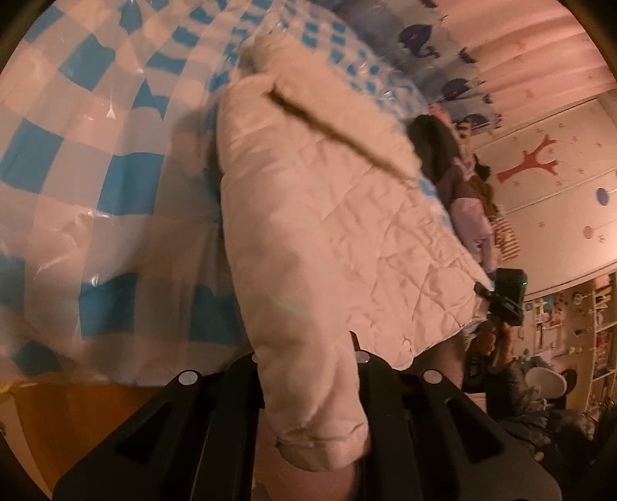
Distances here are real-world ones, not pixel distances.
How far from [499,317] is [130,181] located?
1.738 ft

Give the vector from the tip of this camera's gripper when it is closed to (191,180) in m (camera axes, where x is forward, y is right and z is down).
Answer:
(0.055, -0.099, -0.097)

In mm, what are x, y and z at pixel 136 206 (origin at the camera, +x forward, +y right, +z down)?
(143, -126, -33)

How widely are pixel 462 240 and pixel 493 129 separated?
140.6 centimetres

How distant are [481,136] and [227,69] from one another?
201.7 cm

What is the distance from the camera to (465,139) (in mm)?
1269

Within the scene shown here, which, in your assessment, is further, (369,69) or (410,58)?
(410,58)

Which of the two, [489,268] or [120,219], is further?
[489,268]

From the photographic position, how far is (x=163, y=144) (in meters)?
0.173

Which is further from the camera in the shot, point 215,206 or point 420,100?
point 420,100

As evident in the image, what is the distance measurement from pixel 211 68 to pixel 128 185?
0.229 metres

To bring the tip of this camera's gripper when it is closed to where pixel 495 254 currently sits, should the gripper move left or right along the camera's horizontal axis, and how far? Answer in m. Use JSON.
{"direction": "right", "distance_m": 0.709}

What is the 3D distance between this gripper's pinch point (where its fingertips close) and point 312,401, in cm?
6.3

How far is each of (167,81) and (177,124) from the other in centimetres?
7.5

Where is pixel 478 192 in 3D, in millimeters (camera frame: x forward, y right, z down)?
(1205, 1113, -379)

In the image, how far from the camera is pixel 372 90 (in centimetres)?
71.6

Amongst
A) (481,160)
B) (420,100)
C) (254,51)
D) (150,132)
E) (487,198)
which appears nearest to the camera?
(150,132)

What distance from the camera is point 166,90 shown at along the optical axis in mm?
184

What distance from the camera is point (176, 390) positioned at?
6.9cm

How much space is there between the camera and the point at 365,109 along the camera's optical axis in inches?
14.50

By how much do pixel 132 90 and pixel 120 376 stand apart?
0.262 m

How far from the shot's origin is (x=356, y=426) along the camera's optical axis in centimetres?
6.1

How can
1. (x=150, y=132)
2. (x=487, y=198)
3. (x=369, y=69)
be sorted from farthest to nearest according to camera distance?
(x=487, y=198) → (x=369, y=69) → (x=150, y=132)

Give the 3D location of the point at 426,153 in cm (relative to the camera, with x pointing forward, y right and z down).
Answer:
(72.4, 43.2, -35.2)

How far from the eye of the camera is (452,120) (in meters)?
1.276

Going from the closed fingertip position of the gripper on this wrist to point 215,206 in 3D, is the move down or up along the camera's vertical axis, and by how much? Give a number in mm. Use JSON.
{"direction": "up", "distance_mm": 74}

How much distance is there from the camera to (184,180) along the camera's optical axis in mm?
180
